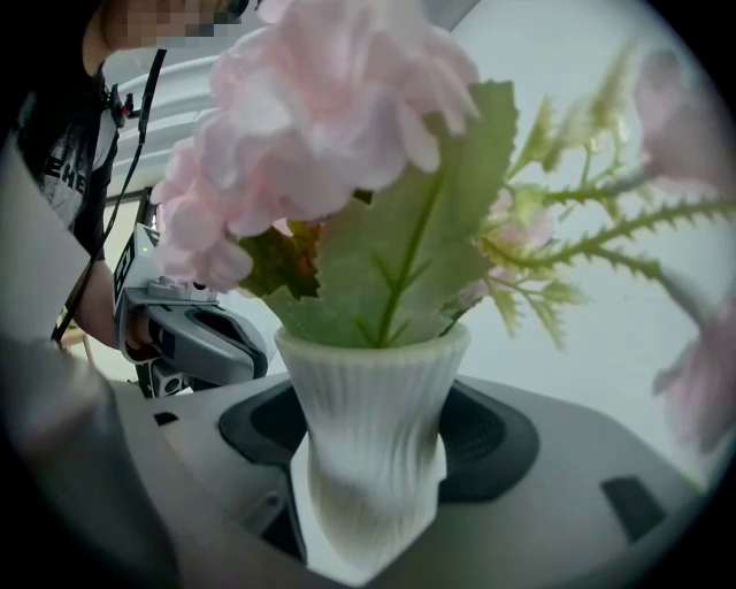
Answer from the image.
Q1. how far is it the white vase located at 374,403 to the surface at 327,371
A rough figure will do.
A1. 2 cm.

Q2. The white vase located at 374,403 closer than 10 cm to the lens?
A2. Yes.

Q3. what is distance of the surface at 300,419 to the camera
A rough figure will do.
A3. 7 cm.

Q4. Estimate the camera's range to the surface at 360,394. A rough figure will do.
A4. 5 cm.

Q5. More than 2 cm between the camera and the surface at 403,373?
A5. Yes.

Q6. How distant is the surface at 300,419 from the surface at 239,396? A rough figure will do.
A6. 3 cm.

